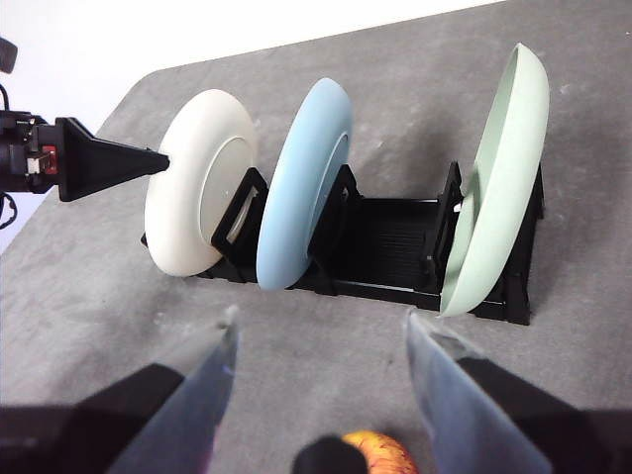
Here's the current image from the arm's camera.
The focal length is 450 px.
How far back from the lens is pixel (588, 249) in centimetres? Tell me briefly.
About 37.0 cm from the camera.
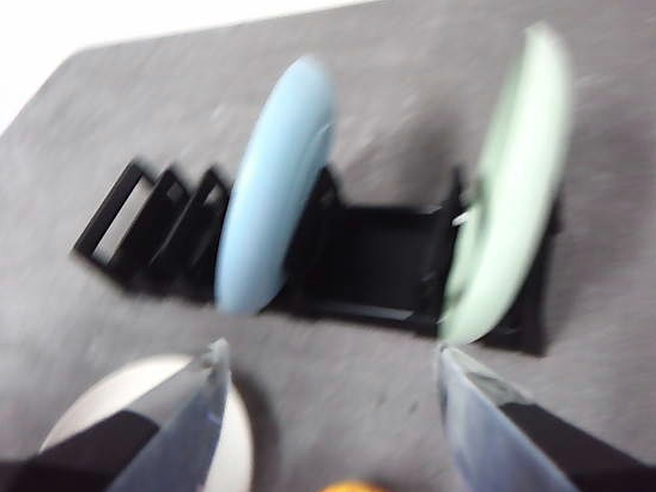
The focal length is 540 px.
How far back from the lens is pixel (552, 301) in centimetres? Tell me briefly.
About 38.5 cm from the camera.
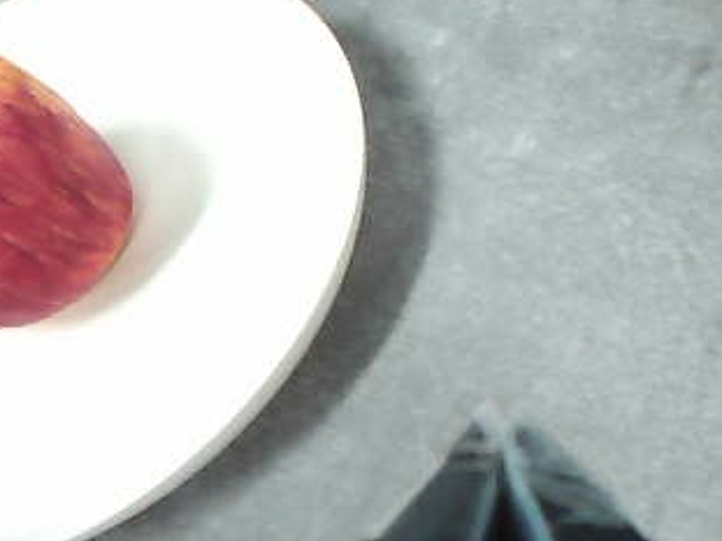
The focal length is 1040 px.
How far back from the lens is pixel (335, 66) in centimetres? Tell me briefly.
About 30.4 cm from the camera.
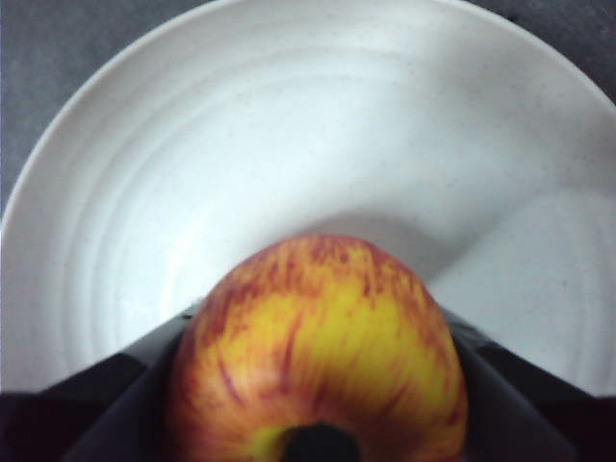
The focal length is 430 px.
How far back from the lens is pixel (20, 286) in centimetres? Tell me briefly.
About 12.4 cm from the camera.
